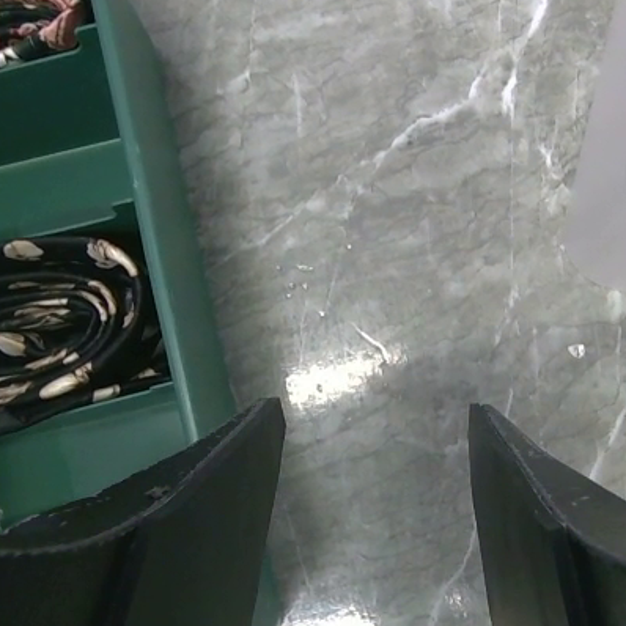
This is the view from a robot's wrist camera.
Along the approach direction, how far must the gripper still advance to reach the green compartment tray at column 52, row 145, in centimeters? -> 15.1 cm
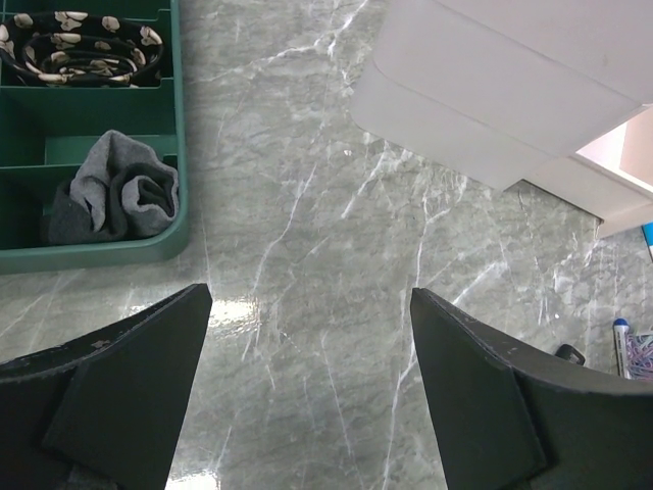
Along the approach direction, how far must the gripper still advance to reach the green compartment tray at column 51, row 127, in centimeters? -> 19.0 cm
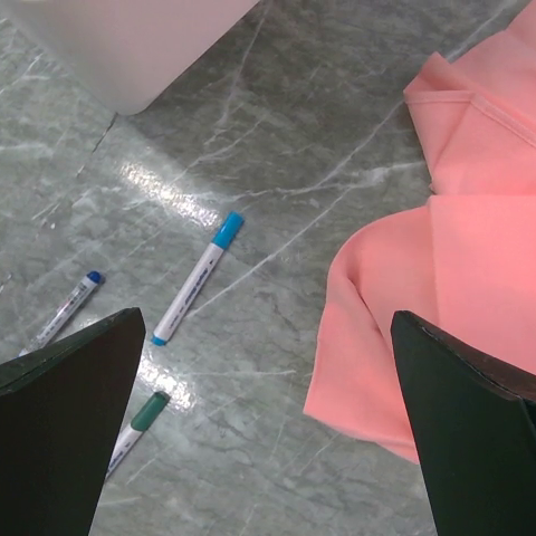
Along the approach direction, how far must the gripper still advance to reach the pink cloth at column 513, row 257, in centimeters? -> 11.0 cm
